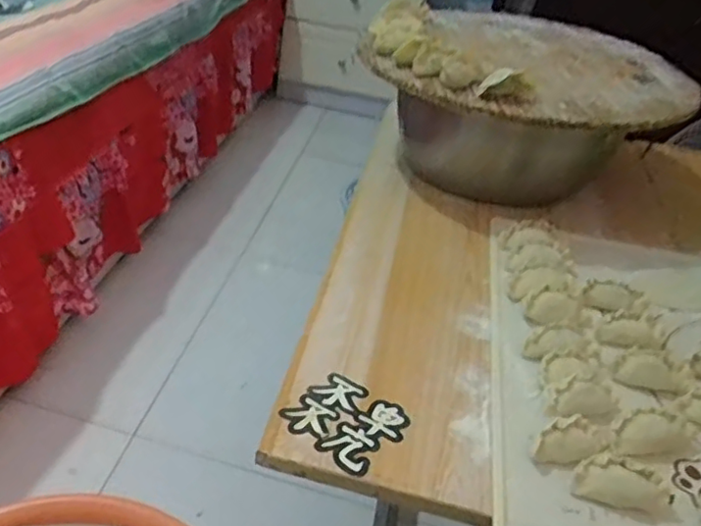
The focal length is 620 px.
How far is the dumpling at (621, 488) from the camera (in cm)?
40.8
